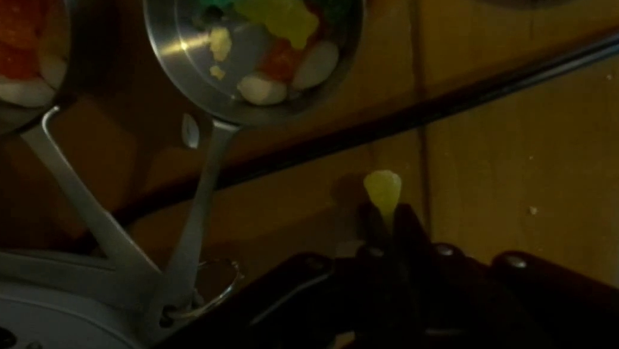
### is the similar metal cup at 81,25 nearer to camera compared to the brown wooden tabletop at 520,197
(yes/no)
yes

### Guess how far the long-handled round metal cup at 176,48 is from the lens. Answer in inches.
5.2in

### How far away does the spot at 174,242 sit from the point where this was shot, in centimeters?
17.7cm

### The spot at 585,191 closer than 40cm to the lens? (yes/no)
yes

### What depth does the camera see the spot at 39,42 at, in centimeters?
13.5cm

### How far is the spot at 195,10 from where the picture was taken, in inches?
5.5in

